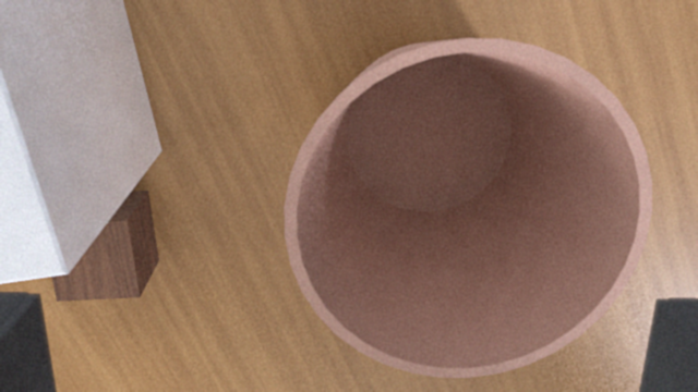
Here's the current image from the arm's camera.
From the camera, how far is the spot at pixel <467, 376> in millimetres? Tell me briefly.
Roughly 188 mm.
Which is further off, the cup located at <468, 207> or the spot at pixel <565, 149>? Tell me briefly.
It would be the cup located at <468, 207>.
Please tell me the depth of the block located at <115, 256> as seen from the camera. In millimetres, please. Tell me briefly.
The depth is 231 mm.
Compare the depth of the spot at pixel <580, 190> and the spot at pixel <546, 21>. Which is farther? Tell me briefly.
It's the spot at pixel <546, 21>.
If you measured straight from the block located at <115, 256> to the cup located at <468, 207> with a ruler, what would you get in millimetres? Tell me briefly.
I get 120 mm.
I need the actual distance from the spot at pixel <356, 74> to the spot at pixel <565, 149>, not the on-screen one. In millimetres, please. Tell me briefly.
Looks like 74 mm.
